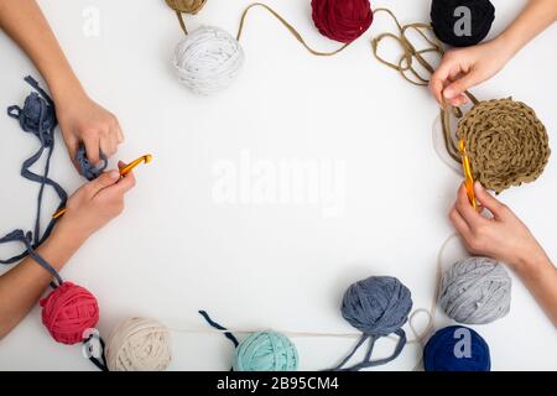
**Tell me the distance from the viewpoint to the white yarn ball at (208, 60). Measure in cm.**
about 131.1 centimetres

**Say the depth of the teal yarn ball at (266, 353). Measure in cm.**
about 128.7 centimetres

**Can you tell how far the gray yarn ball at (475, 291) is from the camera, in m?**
about 1.284 metres

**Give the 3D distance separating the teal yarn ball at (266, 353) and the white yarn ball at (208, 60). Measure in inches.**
about 15.2 inches

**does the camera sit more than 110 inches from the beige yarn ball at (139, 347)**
no

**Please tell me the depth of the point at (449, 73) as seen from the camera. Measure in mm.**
about 1341 millimetres

